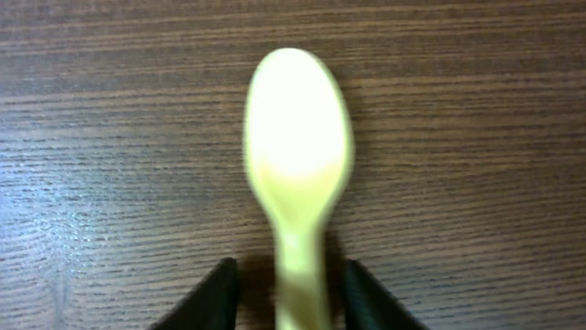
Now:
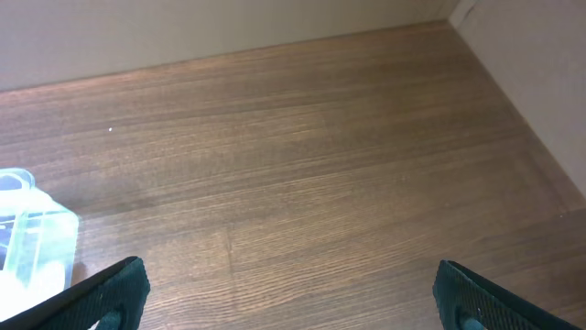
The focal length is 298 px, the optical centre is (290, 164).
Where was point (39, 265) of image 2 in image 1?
out of view
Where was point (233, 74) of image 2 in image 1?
out of view
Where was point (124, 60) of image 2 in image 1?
out of view
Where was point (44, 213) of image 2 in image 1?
out of view
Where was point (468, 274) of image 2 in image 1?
on the gripper
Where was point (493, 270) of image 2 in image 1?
out of view
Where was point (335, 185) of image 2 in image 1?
[479, 123]
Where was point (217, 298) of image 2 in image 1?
out of view
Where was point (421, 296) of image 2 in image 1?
out of view
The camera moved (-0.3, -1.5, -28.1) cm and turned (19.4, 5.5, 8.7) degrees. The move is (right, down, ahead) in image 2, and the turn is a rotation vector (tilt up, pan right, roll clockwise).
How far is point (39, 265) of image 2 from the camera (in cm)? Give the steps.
Same point in image 1: out of view, so can't triangulate
Depth by eye ~ 32.4 cm
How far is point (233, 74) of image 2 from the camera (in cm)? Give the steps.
Same point in image 1: out of view, so can't triangulate
Depth by eye ~ 46.9 cm
